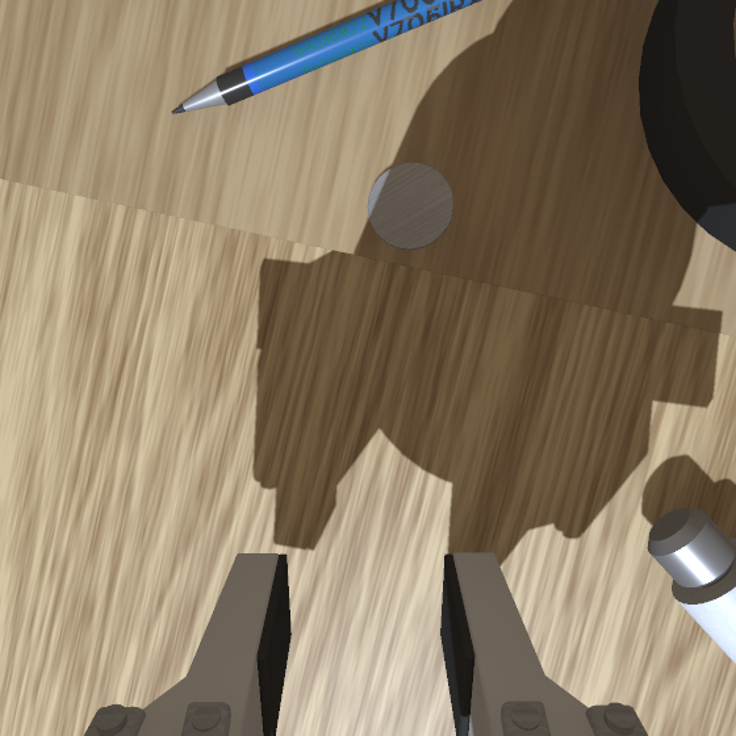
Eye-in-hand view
Is it the case that the point at 91,557 is closer to the camera than the pen at pixel 321,50? Answer: No
the depth at the coin at pixel 410,205 (cm)? Answer: That's 15.0 centimetres.
In this photo, does the plug at pixel 699,571 lie less than 30 centimetres from the point the shot was taken from? Answer: Yes
How far does the point at 15,615 lie from the point of view of this shot (cm)? Answer: It's 17.5 centimetres away.
Distance of the plug at pixel 699,571 relative to the pen at pixel 321,50 (cm)? Answer: roughly 15.4 centimetres
Please tell me the depth of the point at 226,16 as seen from the camera. Answer in cm. Answer: Roughly 15.8 centimetres from the viewpoint.
How far into the scene is the point at 171,563, counting from the camera (cm)? Answer: 16.6 centimetres, roughly.
